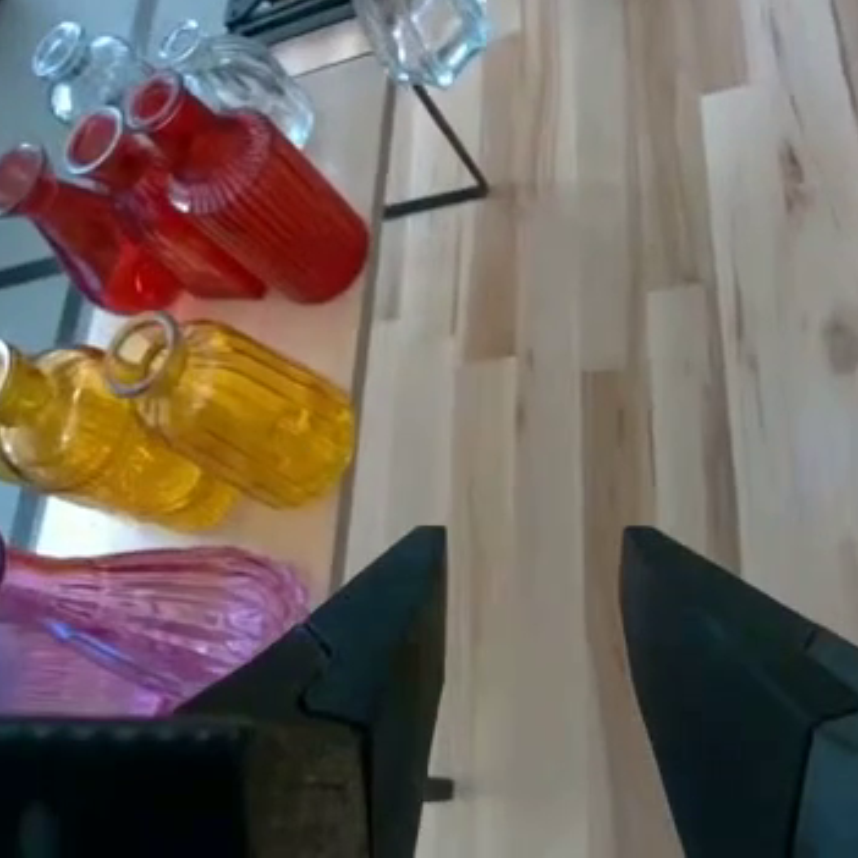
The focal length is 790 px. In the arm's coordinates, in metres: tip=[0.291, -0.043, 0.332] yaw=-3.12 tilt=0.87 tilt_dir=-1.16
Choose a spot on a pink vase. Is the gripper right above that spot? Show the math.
Pink vase: at (169, 614)
Going straight down, the gripper lands at: (777, 728)
Offset right in the image ≈ -0.193 m
Offset up in the image ≈ 0.031 m
Image right, in the arm's axes = (cos(yaw), sin(yaw)) = (cos(-3.12), sin(-3.12)) = (-1.000, -0.022)
Image up, in the arm's axes = (-sin(yaw), cos(yaw)) = (0.022, -1.000)
Move = offset right * image right + offset up * image up = -0.193 * (-1.000, -0.022) + 0.031 * (0.022, -1.000) = (0.194, -0.027) m
New position = tip + move = (0.291, -0.043) + (0.194, -0.027) = (0.485, -0.070) m
Length of the move = sqrt(0.194^2 + (-0.027)^2) = 0.196 m
Lined up (within 0.02 m)? 0.196 >= 0.02, so no
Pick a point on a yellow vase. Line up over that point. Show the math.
Yellow vase: at (235, 404)
Going straight down, the gripper lands at: (777, 728)
Offset right in the image ≈ -0.166 m
Offset up in the image ≈ 0.110 m
Image right, in the arm's axes = (cos(yaw), sin(yaw)) = (cos(-3.12), sin(-3.12)) = (-1.000, -0.022)
Image up, in the arm's axes = (-sin(yaw), cos(yaw)) = (0.022, -1.000)
Move = offset right * image right + offset up * image up = -0.166 * (-1.000, -0.022) + 0.110 * (0.022, -1.000) = (0.168, -0.106) m
New position = tip + move = (0.291, -0.043) + (0.168, -0.106) = (0.459, -0.149) m
Length of the move = sqrt(0.168^2 + (-0.106)^2) = 0.199 m
Lined up before the move (within 0.02 m)? 0.199 >= 0.02, so no
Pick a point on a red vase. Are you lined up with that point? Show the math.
Red vase: at (121, 279)
Going straight down, the gripper lands at: (777, 728)
Offset right in the image ≈ -0.291 m
Offset up in the image ≈ 0.226 m
Image right, in the arm's axes = (cos(yaw), sin(yaw)) = (cos(-3.12), sin(-3.12)) = (-1.000, -0.022)
Image up, in the arm's axes = (-sin(yaw), cos(yaw)) = (0.022, -1.000)
Move = offset right * image right + offset up * image up = -0.291 * (-1.000, -0.022) + 0.226 * (0.022, -1.000) = (0.296, -0.220) m
New position = tip + move = (0.291, -0.043) + (0.296, -0.220) = (0.587, -0.263) m
Length of the move = sqrt(0.296^2 + (-0.220)^2) = 0.369 m
Lined up (within 0.02 m)? 0.369 >= 0.02, so no
